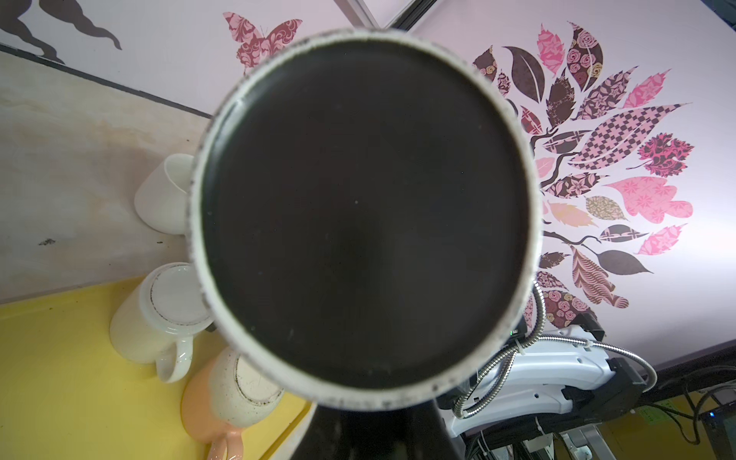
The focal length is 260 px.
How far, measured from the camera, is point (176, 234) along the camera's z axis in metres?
0.40

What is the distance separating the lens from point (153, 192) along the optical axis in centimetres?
35.9

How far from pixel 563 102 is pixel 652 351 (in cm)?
55.2

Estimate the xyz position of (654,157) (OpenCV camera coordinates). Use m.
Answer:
(0.603, -0.123, 0.548)

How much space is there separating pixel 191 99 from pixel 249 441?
0.65 m

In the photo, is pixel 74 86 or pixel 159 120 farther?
pixel 159 120

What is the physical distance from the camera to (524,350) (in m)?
0.31

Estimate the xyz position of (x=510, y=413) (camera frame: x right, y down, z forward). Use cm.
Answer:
(20.5, 26.8, 38.0)

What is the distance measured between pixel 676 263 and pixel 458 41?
0.70m

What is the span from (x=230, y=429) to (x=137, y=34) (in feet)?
2.04

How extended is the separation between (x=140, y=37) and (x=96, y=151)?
0.24 meters

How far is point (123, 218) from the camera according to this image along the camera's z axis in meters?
0.36

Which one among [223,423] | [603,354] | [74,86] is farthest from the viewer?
[74,86]

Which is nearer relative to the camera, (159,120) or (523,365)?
(523,365)

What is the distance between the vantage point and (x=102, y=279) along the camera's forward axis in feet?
1.01

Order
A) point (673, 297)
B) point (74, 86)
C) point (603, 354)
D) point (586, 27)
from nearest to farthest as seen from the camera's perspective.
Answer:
point (603, 354) < point (74, 86) < point (673, 297) < point (586, 27)

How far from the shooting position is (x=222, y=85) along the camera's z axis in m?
0.63

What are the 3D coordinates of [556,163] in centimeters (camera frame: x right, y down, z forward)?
(44.5, -12.4, 62.1)

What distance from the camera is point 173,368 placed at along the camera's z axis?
0.27 metres

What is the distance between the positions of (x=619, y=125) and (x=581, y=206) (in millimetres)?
181

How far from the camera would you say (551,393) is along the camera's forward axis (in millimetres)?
365

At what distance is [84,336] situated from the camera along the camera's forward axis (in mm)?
270

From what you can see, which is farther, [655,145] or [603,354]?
[655,145]
